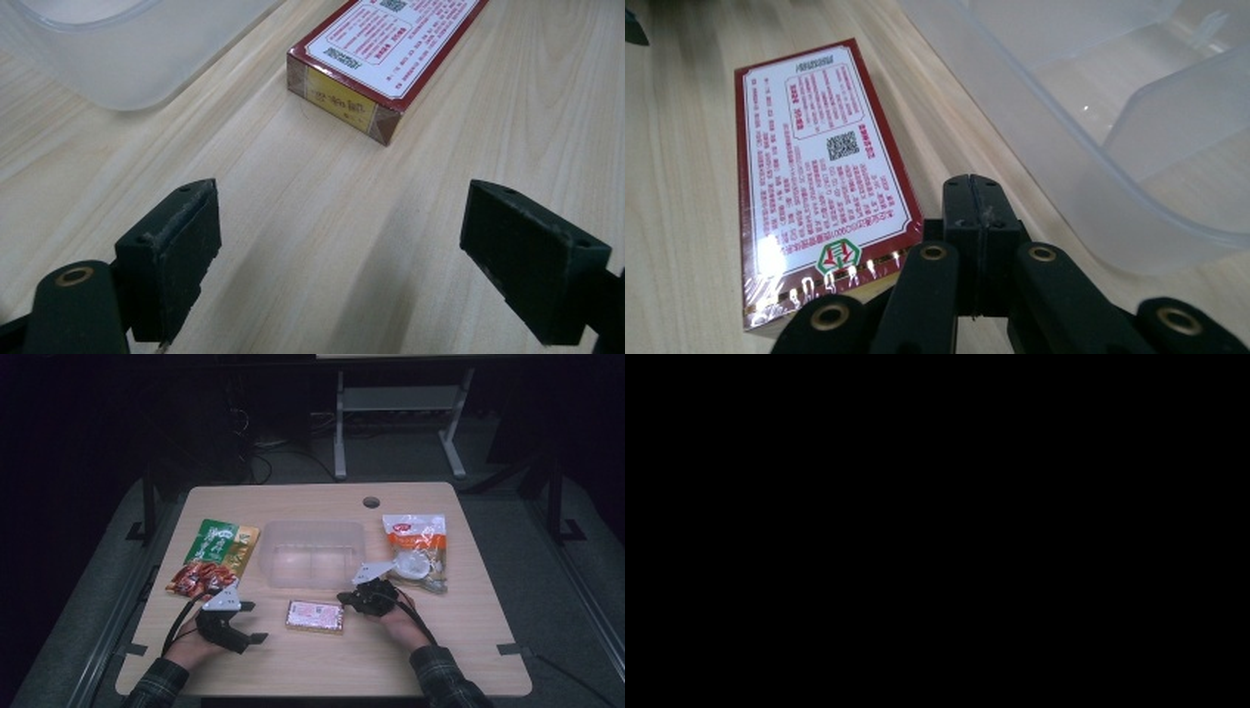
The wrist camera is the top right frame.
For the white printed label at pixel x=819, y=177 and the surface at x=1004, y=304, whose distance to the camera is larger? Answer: The white printed label at pixel x=819, y=177 is farther.
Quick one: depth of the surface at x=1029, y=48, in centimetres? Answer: 18.3 centimetres, roughly.
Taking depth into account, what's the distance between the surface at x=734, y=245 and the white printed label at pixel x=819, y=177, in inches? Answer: Around 2.0 inches, point to point.
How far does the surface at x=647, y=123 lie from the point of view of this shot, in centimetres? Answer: 16.9 centimetres or so.
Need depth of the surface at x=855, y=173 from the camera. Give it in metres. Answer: I'd estimate 0.115 metres.
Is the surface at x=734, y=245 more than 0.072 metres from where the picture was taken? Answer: yes
